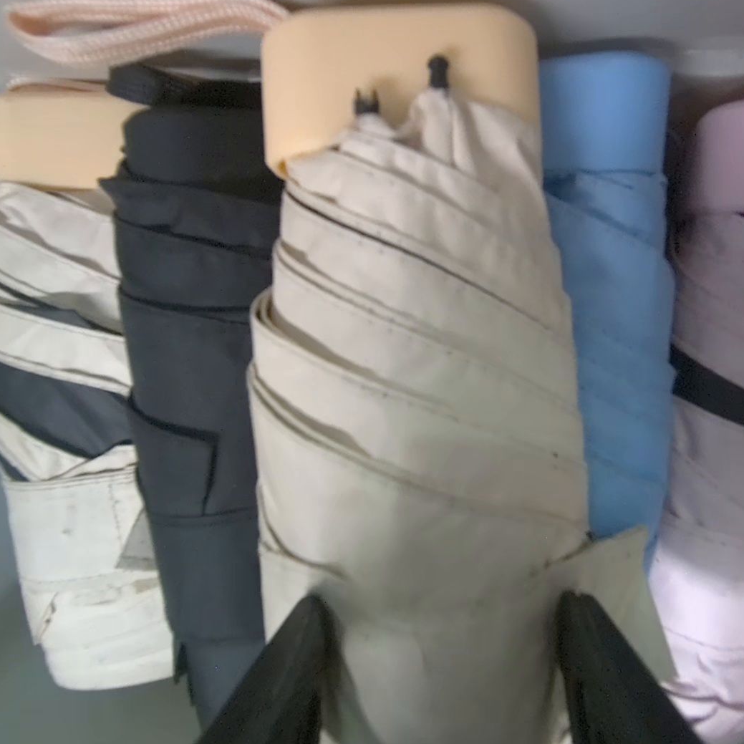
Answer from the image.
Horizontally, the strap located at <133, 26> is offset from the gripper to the left.
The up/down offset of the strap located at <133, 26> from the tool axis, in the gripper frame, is 0.098 m up.
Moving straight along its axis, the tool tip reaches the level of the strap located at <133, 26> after 0.049 m.
